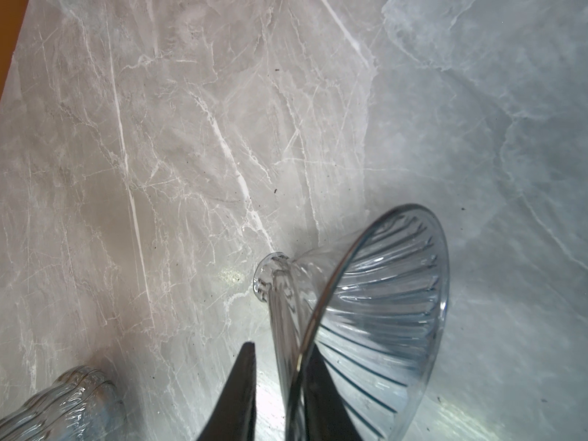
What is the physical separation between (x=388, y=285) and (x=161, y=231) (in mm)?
197

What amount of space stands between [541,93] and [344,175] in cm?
10.6

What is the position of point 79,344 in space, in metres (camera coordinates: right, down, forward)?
(-0.233, 0.126, 0.262)

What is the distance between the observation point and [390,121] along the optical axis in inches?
6.22

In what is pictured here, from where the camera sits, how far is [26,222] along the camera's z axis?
329mm

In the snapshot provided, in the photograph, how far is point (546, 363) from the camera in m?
0.124

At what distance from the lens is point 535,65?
0.437 ft

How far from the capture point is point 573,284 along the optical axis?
122mm

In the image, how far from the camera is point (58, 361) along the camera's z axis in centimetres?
27.4

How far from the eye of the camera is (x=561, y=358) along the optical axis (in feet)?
0.401

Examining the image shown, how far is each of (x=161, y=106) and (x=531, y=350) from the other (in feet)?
1.050

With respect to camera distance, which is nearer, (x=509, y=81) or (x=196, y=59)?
(x=509, y=81)

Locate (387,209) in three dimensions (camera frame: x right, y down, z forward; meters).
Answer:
(0.057, -0.007, 0.155)

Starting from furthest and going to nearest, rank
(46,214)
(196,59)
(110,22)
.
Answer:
(46,214) → (110,22) → (196,59)

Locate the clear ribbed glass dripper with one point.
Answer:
(377, 304)

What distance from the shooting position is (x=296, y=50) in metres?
0.188

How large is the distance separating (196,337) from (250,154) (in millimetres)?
146

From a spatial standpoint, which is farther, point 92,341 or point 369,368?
point 92,341
